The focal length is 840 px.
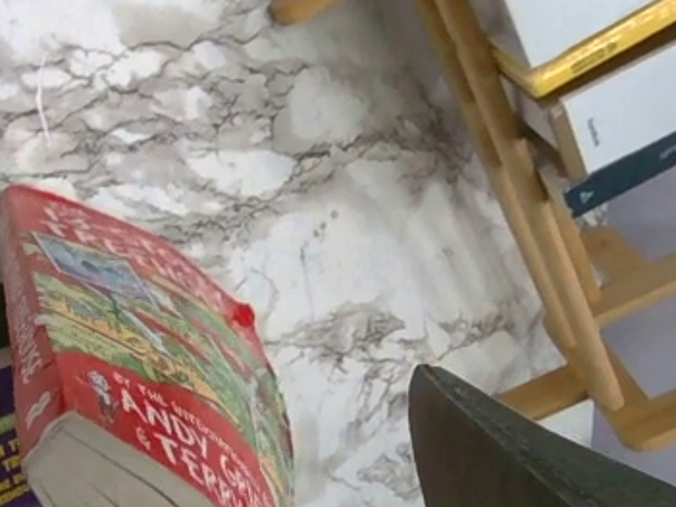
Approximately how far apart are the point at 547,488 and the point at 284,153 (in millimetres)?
379

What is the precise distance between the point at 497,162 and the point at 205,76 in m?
0.21

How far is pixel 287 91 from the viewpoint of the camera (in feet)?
1.51

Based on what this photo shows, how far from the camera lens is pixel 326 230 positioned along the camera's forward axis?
0.49 metres

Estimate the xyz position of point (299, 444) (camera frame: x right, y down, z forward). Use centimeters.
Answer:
(-2.3, 11.0, 48.0)

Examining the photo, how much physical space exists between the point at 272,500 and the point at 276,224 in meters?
0.24

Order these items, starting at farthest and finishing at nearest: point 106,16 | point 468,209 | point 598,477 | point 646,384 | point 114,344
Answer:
point 646,384 → point 468,209 → point 106,16 → point 114,344 → point 598,477

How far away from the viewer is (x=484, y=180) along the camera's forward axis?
622mm

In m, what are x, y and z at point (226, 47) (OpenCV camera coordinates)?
(-0.058, -0.105, 0.426)

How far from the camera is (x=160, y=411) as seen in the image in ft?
0.63

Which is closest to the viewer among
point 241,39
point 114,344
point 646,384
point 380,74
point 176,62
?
point 114,344

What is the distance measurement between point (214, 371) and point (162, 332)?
0.02 m

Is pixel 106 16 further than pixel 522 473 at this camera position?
Yes

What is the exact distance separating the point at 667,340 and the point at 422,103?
0.36 meters

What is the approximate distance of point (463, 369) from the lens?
0.61m

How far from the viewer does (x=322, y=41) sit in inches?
19.02

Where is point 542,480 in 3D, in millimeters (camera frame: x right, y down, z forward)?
(22, 25, 97)

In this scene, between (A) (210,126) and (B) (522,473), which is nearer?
(B) (522,473)

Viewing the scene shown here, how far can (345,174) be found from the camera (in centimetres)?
50.4

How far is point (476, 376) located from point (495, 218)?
0.12m

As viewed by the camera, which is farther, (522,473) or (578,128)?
(578,128)

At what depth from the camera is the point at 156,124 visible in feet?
1.29

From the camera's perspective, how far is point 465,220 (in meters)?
0.61
